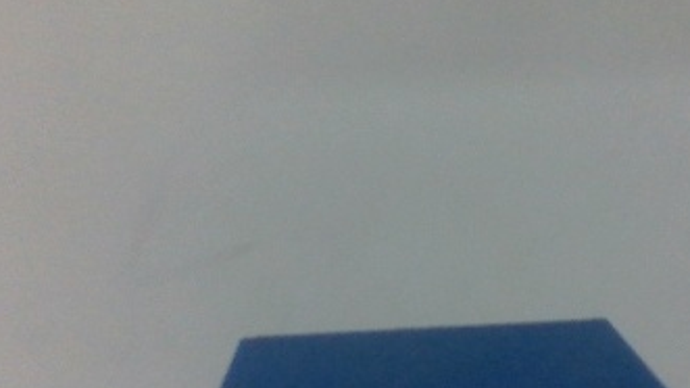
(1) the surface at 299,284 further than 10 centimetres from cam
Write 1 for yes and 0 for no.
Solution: 1
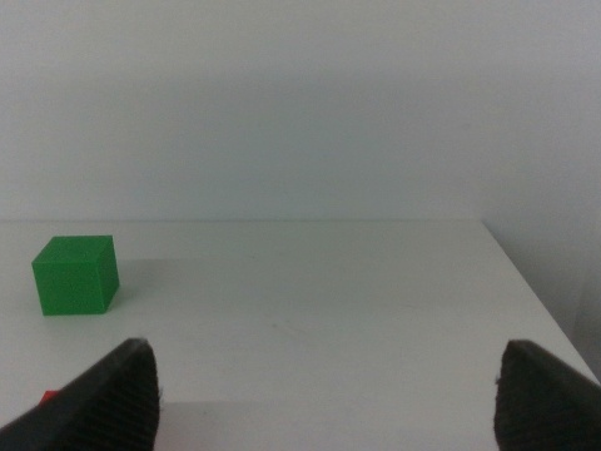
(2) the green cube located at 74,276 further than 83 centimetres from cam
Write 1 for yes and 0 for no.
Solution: 0
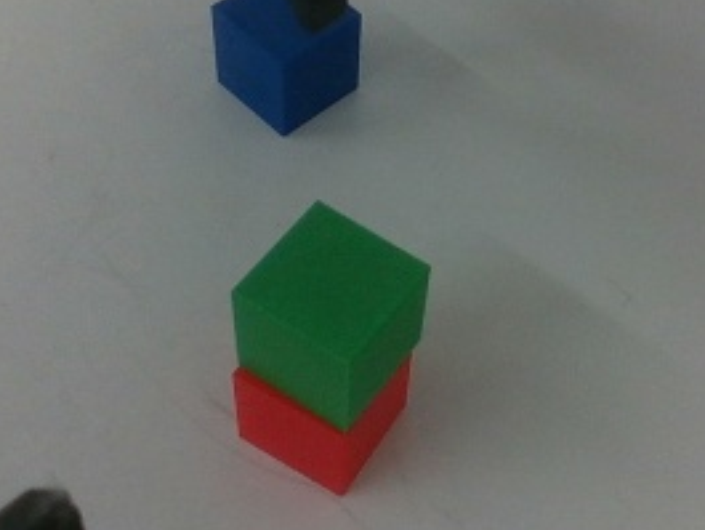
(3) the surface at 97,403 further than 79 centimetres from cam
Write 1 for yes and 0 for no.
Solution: 0
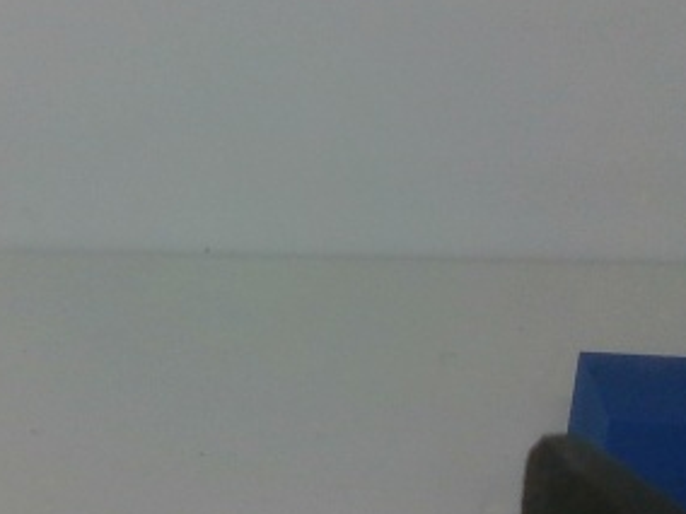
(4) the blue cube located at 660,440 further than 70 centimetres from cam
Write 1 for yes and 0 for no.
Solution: 0
